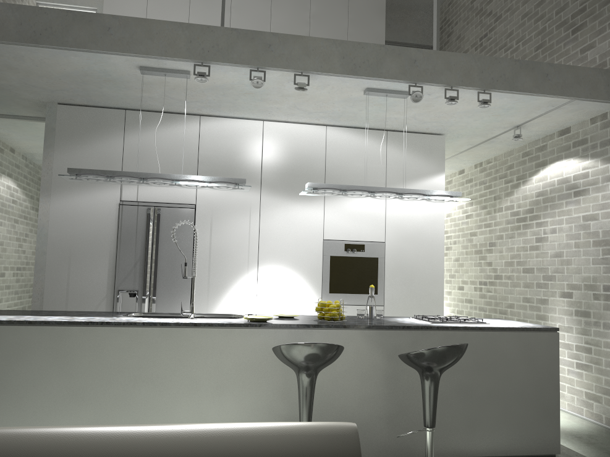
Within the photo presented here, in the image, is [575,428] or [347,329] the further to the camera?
[575,428]

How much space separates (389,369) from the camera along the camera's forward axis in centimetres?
401

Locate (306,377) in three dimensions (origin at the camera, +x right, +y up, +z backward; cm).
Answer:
(1, -93, -342)

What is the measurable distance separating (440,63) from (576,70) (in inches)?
51.8

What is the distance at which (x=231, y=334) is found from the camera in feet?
12.6

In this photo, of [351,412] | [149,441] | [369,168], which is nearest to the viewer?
[149,441]

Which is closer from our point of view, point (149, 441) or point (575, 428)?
point (149, 441)

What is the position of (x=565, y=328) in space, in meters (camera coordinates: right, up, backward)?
(2.74, -1.05, -5.74)

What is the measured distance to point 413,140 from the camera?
20.4 ft

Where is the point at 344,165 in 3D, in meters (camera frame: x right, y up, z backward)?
(0.44, 0.69, -6.06)

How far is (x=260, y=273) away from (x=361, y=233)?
3.93ft

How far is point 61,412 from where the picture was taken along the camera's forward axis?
3599 millimetres

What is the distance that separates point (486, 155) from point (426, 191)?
9.51ft

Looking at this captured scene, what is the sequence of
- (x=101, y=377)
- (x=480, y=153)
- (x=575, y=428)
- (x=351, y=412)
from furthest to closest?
(x=480, y=153)
(x=575, y=428)
(x=351, y=412)
(x=101, y=377)

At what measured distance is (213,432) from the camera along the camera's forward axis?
2.19 meters

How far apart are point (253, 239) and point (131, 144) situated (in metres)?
1.59

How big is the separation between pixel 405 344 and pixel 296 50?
2.50 meters

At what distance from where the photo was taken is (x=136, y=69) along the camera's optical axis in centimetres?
458

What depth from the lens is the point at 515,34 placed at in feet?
22.9

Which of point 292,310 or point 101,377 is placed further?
point 292,310

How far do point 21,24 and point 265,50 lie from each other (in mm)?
1844

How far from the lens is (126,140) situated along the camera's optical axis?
5662 millimetres

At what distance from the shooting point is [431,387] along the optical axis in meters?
3.53
